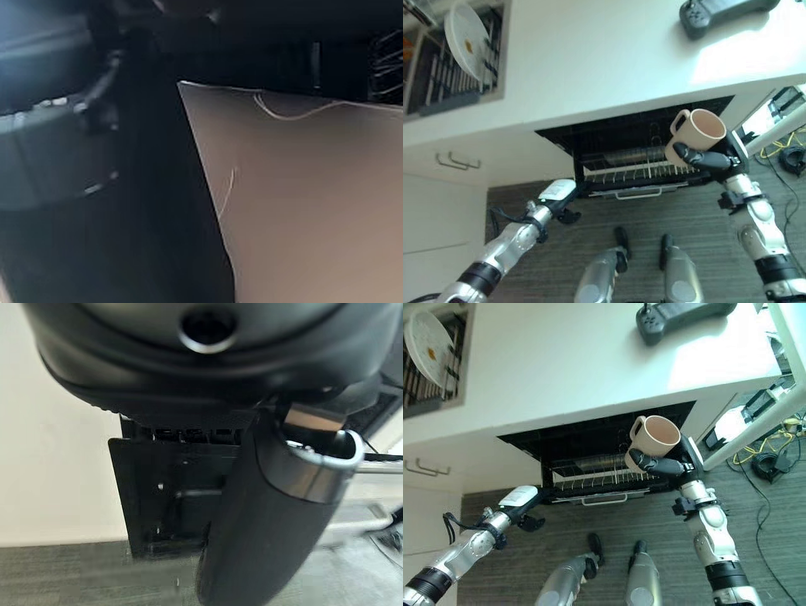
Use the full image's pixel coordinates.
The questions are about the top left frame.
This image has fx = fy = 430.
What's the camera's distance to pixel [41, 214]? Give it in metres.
0.065 m
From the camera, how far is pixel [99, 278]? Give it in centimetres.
6.9 cm
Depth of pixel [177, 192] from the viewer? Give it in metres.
0.073 m
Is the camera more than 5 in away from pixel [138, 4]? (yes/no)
no
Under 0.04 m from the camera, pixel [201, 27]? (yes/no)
no
